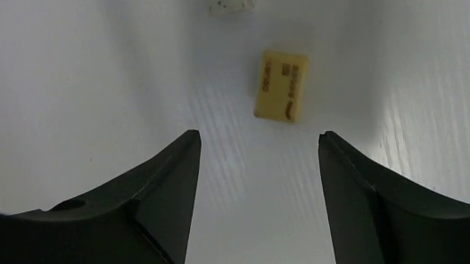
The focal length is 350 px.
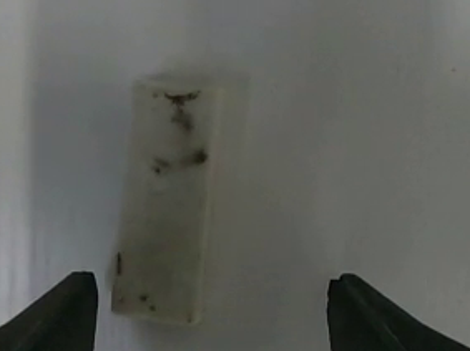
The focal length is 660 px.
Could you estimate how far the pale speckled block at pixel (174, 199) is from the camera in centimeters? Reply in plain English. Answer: Roughly 14.6 cm from the viewpoint.
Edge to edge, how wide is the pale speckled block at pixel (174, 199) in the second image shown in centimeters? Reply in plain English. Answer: Approximately 1.9 cm.
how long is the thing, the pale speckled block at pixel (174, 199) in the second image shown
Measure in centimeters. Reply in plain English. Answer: I'd say 5.4 cm.
